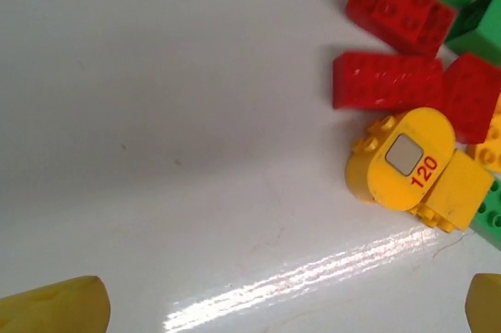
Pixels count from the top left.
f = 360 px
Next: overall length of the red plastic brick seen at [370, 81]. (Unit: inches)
Best guess, 2.6 inches.

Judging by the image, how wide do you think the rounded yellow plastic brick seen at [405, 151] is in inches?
Just about 2.5 inches.

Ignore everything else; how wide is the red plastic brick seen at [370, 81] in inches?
About 1.3 inches, judging by the image.

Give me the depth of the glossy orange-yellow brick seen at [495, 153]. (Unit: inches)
The depth is 9.3 inches.

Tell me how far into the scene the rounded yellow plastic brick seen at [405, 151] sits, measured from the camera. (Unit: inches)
7.8 inches from the camera.

